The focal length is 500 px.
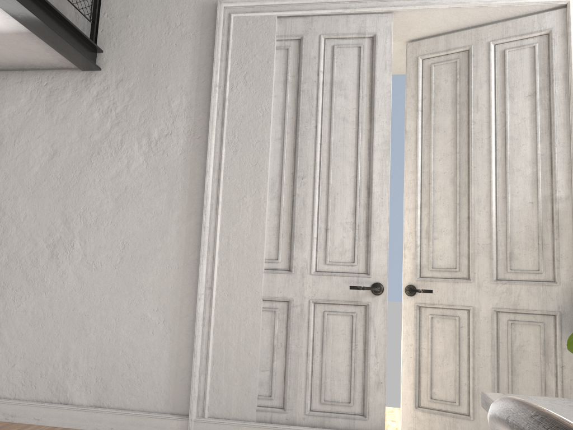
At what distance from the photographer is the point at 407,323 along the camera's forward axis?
134 inches

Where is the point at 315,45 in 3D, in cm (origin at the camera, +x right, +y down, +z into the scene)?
(20, -118, 336)

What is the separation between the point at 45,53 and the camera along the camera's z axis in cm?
336

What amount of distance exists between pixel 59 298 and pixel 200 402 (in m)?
1.20

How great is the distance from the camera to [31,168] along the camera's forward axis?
140 inches

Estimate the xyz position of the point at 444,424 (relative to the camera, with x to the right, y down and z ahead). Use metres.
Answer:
(1.01, 1.31, 3.18)

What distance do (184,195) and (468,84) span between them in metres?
2.08

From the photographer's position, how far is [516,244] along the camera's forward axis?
3118 mm

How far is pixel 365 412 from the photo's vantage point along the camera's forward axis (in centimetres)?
300

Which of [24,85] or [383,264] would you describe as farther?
[24,85]

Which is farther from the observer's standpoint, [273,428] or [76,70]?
[76,70]

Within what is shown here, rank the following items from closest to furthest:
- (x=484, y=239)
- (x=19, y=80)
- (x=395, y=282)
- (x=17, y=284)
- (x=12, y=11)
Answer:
(x=12, y=11), (x=484, y=239), (x=17, y=284), (x=19, y=80), (x=395, y=282)

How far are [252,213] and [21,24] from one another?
70.7 inches

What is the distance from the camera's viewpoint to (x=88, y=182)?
3466 mm

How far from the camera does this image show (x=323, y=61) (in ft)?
11.0

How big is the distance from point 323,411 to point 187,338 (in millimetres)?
975

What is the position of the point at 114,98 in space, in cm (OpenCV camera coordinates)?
(-122, -86, 352)

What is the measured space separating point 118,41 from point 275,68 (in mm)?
1174

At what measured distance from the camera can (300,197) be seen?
10.6 feet

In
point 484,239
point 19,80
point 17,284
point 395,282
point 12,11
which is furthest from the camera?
point 395,282

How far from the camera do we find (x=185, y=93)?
344 cm

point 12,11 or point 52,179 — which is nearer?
point 12,11

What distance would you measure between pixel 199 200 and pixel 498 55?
223cm
